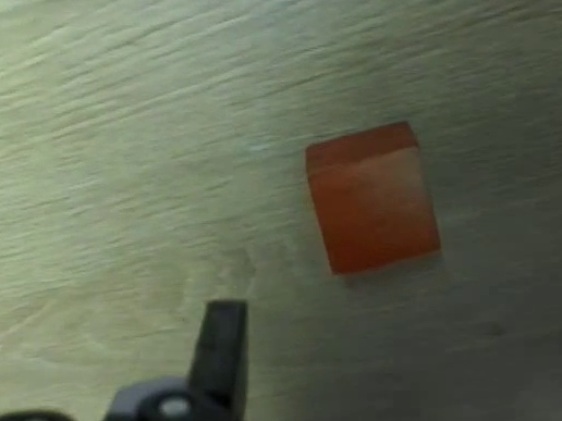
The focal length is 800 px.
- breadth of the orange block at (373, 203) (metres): 0.038
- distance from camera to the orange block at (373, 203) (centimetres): 27.4
